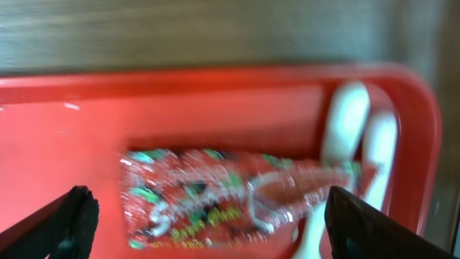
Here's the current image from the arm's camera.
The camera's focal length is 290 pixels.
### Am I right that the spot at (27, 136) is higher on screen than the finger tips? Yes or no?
yes

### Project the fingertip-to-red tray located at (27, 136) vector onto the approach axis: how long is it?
~42 mm

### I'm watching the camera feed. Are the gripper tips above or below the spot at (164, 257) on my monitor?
above

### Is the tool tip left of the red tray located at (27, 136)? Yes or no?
no

